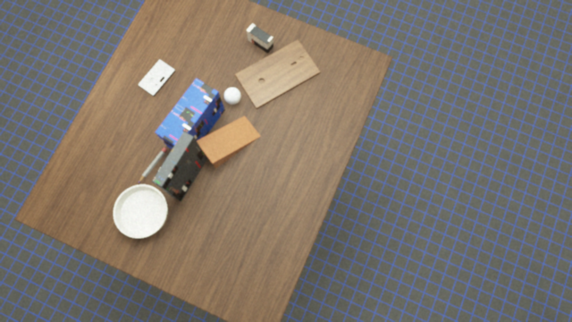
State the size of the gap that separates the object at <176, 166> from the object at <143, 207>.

Approximately 1.3 centimetres

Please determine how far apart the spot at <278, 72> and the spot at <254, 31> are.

Approximately 11.3 centimetres

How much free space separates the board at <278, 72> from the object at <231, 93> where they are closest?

Approximately 1.6 centimetres

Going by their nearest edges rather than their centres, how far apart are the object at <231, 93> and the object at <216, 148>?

Approximately 3.6 centimetres

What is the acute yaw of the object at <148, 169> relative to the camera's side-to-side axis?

Approximately 55 deg

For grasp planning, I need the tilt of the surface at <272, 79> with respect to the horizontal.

Approximately 0 deg

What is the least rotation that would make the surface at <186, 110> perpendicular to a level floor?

Approximately 90 deg

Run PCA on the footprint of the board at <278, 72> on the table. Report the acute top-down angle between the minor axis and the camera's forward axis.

Approximately 31 deg

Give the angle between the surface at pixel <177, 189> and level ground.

Approximately 90 deg

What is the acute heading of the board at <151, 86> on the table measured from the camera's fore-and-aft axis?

Approximately 37 deg

